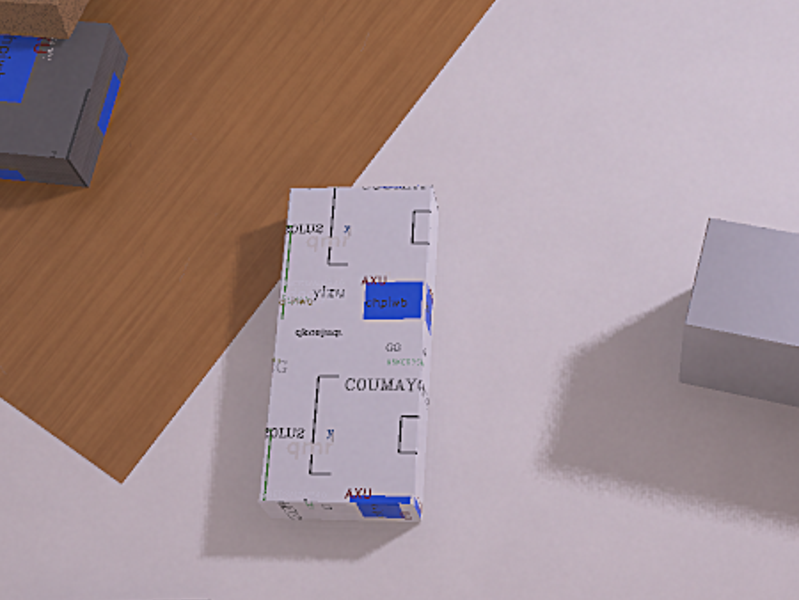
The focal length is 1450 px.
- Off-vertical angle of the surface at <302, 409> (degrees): 90
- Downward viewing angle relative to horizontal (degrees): 64
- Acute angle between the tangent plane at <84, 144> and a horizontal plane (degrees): 89
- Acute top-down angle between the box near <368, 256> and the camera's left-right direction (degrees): 87
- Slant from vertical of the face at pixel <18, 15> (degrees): 15
